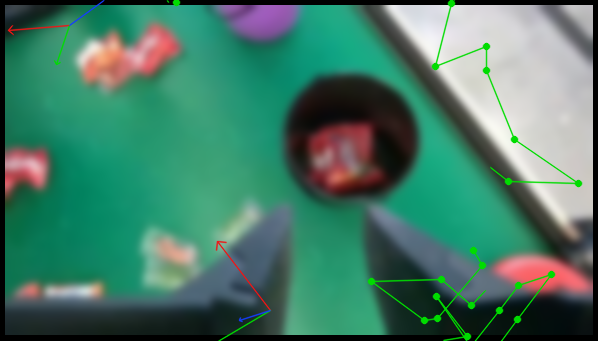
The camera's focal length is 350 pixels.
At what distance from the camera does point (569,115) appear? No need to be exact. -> 1354 millimetres.
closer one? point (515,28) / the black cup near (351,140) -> The black cup near (351,140).
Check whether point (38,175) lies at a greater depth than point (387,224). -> Yes.
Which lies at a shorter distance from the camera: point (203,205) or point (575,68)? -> Point (203,205).
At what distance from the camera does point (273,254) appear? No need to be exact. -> 73 millimetres.
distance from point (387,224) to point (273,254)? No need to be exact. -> 32 millimetres.
